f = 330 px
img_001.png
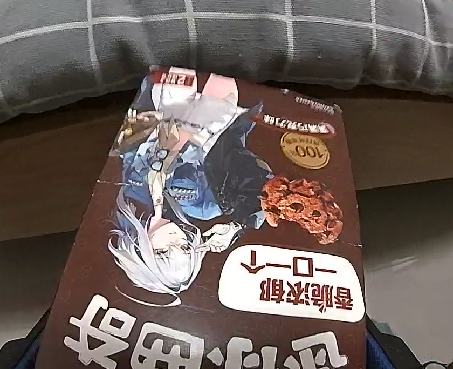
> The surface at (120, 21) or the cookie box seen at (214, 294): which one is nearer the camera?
The cookie box seen at (214, 294).
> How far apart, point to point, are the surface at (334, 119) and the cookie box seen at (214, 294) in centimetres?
My estimate is 9.4 centimeters.
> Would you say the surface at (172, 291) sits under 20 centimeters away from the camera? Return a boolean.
True
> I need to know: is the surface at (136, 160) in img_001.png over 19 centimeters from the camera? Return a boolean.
False
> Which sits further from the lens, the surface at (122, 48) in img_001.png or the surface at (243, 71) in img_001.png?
The surface at (243, 71) in img_001.png, it's more distant.
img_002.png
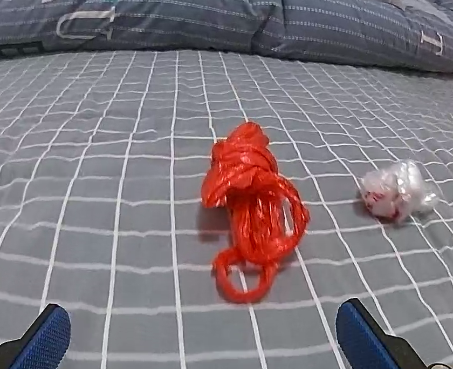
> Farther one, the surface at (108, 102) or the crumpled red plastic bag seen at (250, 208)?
The surface at (108, 102).
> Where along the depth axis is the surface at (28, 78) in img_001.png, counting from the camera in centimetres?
Estimated at 12.7 centimeters.
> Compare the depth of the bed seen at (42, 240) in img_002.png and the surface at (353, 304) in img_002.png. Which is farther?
Probably the bed seen at (42, 240) in img_002.png.
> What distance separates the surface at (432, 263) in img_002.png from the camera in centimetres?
Approximately 26.4 centimeters.
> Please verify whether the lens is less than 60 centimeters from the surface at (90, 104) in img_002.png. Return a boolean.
True
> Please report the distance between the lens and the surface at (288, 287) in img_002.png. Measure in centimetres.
About 23.2 centimeters.
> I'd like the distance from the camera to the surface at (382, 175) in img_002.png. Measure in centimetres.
I'd say 29.0 centimeters.
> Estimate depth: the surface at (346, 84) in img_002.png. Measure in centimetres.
I'd say 68.6 centimeters.
